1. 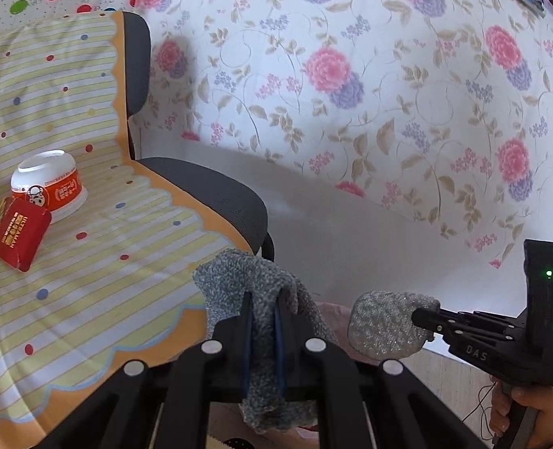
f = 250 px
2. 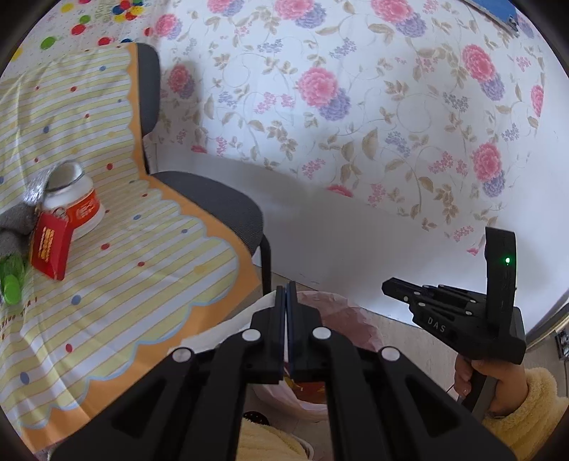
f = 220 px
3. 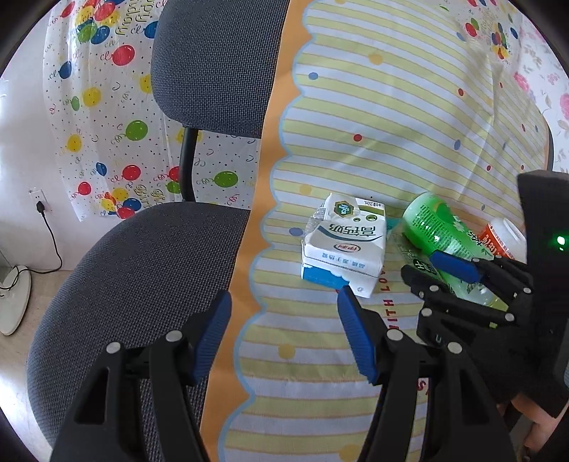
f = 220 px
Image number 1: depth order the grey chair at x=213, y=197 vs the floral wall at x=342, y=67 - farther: The floral wall
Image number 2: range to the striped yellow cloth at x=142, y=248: 24.6 centimetres
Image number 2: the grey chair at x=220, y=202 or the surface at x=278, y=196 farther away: The surface at x=278, y=196
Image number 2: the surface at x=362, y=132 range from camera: 48.0 centimetres
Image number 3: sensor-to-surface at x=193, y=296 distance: 16.2 centimetres
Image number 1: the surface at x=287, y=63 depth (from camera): 50.6 centimetres
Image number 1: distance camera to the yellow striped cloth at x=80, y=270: 19.1 centimetres
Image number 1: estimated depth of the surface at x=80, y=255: 20.6 centimetres
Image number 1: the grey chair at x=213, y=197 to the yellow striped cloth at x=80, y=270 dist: 20.1 centimetres
